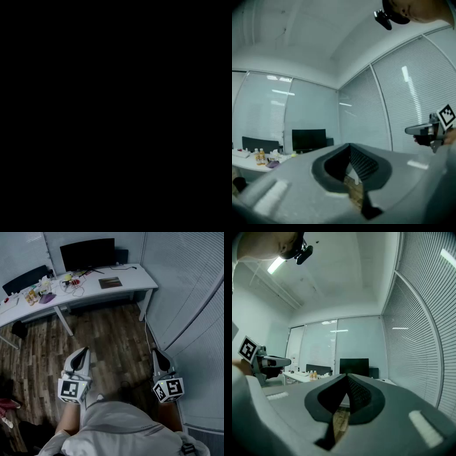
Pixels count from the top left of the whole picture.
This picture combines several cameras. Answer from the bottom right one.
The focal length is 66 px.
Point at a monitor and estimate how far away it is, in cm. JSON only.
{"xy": [354, 366], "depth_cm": 124.8}
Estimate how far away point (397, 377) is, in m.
0.847
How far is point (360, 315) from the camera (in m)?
1.643
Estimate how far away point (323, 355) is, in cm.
160.2
